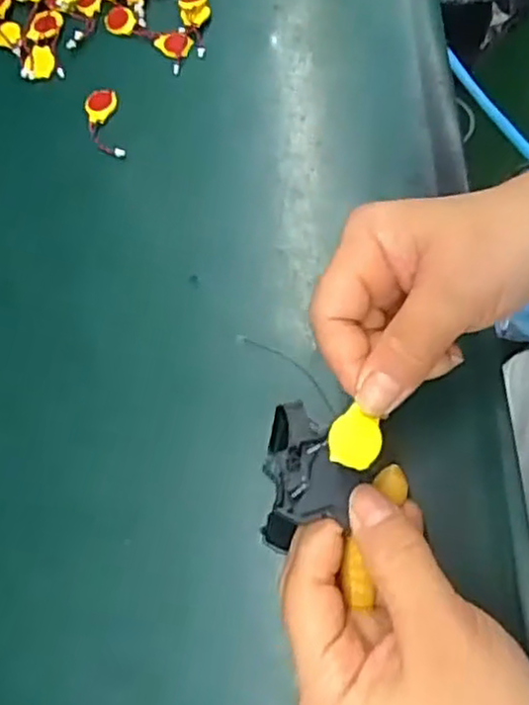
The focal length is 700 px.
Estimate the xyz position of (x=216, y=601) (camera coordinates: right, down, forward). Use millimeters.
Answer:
(-20, 110, 358)

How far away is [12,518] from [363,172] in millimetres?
258

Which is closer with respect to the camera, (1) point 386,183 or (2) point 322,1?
(1) point 386,183

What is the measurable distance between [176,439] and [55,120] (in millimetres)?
220

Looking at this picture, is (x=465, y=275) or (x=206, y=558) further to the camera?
(x=206, y=558)

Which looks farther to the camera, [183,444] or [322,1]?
[322,1]

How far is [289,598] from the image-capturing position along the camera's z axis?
277mm

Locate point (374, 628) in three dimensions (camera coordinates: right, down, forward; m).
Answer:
(0.044, 0.101, 0.291)

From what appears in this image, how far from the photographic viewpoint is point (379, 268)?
27.6 centimetres

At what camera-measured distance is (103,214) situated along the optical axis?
16.37 inches

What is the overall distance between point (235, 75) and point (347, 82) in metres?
0.075

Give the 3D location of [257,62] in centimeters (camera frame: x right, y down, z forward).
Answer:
(-0.5, -19.4, 44.1)

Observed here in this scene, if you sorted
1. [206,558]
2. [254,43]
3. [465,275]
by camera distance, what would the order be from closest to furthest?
[465,275] < [206,558] < [254,43]

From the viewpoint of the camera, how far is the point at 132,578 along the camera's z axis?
0.360m

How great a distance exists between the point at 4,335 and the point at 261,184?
164 mm

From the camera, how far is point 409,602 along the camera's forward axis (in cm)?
25.3

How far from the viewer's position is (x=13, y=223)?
0.420 metres

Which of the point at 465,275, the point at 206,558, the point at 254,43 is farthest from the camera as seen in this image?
the point at 254,43

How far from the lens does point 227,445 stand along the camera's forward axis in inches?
15.10

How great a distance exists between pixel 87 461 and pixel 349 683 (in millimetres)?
177

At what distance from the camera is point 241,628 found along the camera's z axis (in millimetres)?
353

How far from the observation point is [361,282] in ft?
0.906

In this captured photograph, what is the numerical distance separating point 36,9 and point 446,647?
46.1 centimetres
